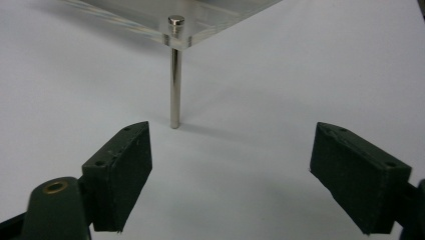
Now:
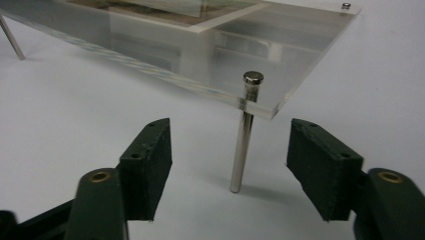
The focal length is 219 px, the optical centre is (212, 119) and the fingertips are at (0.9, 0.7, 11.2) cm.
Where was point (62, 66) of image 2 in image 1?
[22, 18]
